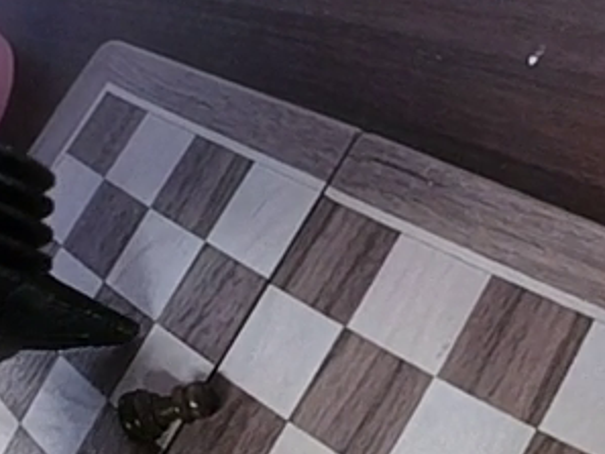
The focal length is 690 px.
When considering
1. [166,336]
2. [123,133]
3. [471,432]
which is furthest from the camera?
[123,133]

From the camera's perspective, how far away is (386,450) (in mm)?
172

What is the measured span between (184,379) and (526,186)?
121 mm

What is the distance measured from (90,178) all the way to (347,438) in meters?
0.14

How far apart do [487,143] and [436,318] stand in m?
0.07

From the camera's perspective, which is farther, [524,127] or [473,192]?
[524,127]

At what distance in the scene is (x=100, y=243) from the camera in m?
0.24

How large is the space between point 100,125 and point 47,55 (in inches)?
4.46

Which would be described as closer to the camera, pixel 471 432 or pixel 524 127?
pixel 471 432

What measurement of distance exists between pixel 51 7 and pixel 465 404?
325 millimetres

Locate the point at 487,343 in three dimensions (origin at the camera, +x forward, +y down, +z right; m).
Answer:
(0.171, 0.030, 0.047)

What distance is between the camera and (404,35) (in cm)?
25.1

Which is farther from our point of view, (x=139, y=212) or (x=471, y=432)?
(x=139, y=212)

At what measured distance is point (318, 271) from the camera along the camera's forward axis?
20.0cm

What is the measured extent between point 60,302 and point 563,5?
0.19 meters

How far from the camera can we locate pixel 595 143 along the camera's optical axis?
0.663 feet

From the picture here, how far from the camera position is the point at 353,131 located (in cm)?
21.2

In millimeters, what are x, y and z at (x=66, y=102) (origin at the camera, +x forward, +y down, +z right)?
(286, -52, -103)

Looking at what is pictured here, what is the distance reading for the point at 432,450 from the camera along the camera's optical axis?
16.6 centimetres

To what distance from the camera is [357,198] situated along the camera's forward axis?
7.98 inches

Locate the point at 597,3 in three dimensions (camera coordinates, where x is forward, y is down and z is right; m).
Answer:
(0.219, -0.077, 0.104)

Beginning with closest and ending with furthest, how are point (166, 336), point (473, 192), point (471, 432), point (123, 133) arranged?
point (471, 432) → point (473, 192) → point (166, 336) → point (123, 133)

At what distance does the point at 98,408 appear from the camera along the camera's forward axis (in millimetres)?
216
